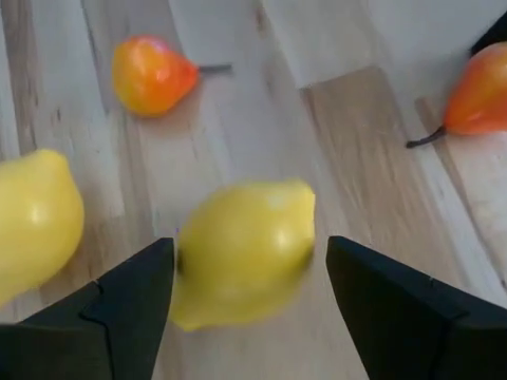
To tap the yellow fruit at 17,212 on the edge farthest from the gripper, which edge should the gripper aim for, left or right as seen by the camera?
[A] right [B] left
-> B
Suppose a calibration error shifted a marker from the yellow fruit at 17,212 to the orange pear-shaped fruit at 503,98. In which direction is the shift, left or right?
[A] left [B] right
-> B
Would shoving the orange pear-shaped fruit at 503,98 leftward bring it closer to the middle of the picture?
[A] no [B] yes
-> B
